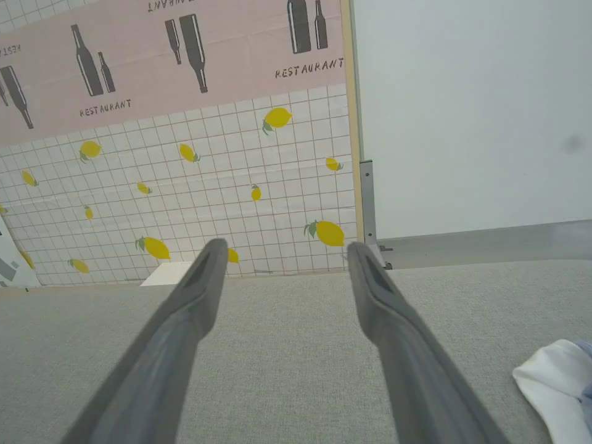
From the viewpoint of this photo, the spot at 139,271 is 107.5 centimetres away.
Between the spot at 198,47 and the spot at 488,279, the one that comes first in depth is the spot at 488,279.
From the viewpoint, the spot at 66,152 is farther than the spot at 517,370 by approximately 67.2 centimetres.
From the viewpoint of this photo, the spot at 13,390 is 29.2 centimetres away.
The z-distance from the camera to the spot at 383,424 is 22.5 centimetres.
The straight-line distance between the spot at 66,152 and the spot at 13,390 is 85.8 centimetres.
The Euclidean distance from the spot at 383,424 to the spot at 198,47 measures 87.6 centimetres.
